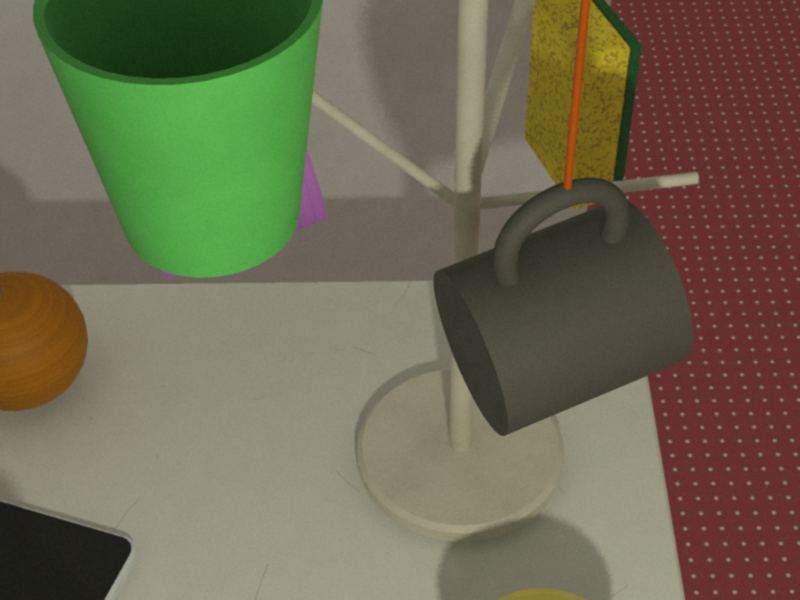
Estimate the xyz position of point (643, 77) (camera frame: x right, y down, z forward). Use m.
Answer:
(0.361, -0.330, 2.030)

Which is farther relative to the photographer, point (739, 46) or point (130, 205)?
point (739, 46)

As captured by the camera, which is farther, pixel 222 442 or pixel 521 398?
pixel 222 442

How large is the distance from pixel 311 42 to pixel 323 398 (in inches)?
17.10

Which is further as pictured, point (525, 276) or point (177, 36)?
point (525, 276)

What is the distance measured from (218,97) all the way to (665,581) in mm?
440

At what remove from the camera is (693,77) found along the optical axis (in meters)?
2.028

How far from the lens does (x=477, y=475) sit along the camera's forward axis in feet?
2.471

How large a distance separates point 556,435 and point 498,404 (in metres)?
0.231

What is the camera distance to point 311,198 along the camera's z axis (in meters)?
0.714

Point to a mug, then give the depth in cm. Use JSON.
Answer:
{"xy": [563, 307], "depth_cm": 53.5}

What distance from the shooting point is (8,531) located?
739 mm

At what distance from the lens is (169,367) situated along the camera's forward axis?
2.722 ft

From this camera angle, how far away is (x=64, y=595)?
0.711 m

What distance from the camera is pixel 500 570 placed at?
0.727m

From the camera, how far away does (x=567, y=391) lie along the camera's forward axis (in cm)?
54.5

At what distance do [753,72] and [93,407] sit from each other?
1471 millimetres

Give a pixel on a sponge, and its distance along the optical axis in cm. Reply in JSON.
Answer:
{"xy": [598, 91], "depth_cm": 73.4}

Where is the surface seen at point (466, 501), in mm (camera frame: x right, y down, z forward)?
(36, 109, 741)
